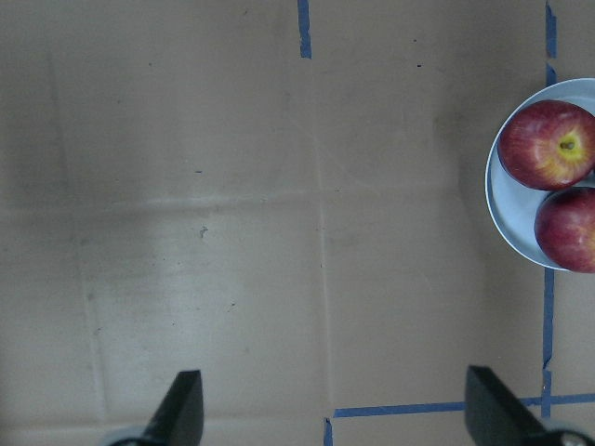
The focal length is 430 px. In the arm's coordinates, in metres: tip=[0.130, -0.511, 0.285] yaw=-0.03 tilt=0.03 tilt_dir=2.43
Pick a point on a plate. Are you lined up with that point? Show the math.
Plate: at (507, 220)
Where the gripper would land: (318, 258)
Offset right in the image ≈ 0.189 m
Offset up in the image ≈ 0.037 m
Image right, in the arm's axes = (cos(yaw), sin(yaw)) = (cos(-0.03), sin(-0.03)) = (1.000, -0.030)
Image up, in the arm's axes = (-sin(yaw), cos(yaw)) = (0.030, 1.000)
Move = offset right * image right + offset up * image up = 0.189 * (1.000, -0.030) + 0.037 * (0.030, 1.000) = (0.190, 0.031) m
New position = tip + move = (0.130, -0.511) + (0.190, 0.031) = (0.320, -0.480) m
Distance to move = sqrt(0.190^2 + 0.031^2) = 0.193 m
Lined up (within 0.02 m)? 0.193 >= 0.02, so no
